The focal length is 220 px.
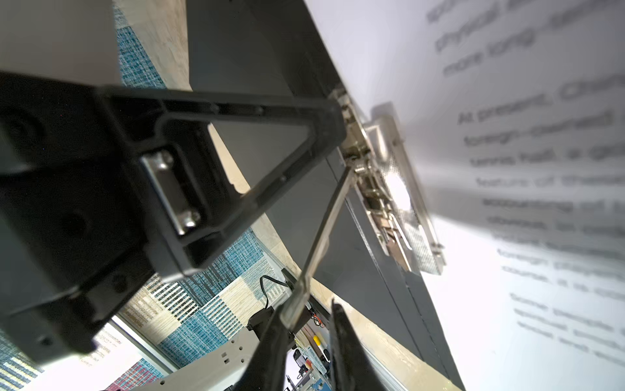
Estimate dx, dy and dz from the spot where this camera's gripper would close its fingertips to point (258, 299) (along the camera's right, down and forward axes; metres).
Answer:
(-0.183, 0.316, 0.713)

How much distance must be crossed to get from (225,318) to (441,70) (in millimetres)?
873

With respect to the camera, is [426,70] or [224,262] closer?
[426,70]

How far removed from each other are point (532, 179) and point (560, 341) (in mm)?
65

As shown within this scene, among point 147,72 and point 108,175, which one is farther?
point 147,72

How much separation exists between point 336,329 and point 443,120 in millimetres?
75

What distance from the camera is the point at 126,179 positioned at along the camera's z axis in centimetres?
7.2

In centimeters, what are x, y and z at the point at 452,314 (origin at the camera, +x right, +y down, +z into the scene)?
(7.9, 6.3, 12.2)

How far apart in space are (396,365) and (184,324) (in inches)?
26.52

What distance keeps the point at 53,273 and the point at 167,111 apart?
0.05 metres

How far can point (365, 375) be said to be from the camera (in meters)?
0.06

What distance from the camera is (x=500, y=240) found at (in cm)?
7.7

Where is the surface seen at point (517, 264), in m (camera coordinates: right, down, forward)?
(0.073, 0.023, 0.077)

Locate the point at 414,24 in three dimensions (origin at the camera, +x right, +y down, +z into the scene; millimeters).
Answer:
(29, -44, 61)

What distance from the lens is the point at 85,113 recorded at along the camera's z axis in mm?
63

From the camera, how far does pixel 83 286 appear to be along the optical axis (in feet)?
0.20

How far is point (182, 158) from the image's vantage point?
0.268ft

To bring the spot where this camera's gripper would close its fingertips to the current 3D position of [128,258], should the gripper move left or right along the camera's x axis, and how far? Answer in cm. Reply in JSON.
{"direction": "left", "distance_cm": 6.2}

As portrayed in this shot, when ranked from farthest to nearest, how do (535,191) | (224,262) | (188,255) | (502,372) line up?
(224,262) > (502,372) > (188,255) > (535,191)

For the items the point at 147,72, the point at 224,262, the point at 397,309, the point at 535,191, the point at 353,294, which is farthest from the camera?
the point at 224,262

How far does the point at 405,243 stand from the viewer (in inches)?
4.70

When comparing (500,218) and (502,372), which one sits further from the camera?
(502,372)

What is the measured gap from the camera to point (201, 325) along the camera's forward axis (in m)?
0.71

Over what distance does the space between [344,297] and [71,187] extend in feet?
0.88

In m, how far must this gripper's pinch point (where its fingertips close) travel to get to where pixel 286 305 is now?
0.01

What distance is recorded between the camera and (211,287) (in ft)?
2.31

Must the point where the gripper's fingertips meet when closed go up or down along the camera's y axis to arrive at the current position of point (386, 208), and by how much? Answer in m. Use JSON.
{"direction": "up", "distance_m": 0.043}
